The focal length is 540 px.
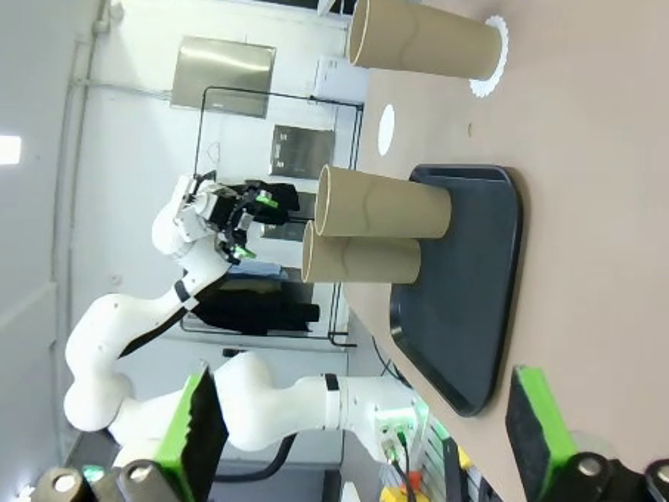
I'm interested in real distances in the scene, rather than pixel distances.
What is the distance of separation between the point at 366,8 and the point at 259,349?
4081mm

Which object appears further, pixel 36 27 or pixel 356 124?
pixel 356 124

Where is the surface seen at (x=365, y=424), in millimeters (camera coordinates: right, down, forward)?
(60, 348, 1036)

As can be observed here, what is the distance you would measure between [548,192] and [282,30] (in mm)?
4106

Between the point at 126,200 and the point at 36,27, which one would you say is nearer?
the point at 36,27

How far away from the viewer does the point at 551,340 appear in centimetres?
42.1

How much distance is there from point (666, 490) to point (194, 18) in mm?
4498

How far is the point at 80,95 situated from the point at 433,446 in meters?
3.858

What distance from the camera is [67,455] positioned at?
13.024 feet

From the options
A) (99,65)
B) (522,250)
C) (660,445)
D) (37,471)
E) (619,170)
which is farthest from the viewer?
(99,65)

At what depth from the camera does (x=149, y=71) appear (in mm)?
3951

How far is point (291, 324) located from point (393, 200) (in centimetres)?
377.1

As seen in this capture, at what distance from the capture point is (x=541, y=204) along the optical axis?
0.454 metres

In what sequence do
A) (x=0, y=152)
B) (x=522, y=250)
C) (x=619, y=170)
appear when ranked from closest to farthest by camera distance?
(x=619, y=170) → (x=522, y=250) → (x=0, y=152)

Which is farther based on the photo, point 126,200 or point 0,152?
point 126,200

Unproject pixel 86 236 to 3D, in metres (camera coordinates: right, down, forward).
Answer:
(-1.991, -0.100, 3.995)

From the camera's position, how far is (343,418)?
103.8cm

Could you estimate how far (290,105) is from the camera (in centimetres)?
419.5

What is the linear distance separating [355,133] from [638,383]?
13.583 feet

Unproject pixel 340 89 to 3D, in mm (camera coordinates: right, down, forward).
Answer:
(41, -1284, 4133)

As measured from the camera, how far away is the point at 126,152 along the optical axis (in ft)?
13.092

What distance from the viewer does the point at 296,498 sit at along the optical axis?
15.515 ft

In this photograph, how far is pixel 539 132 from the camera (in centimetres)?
46.2
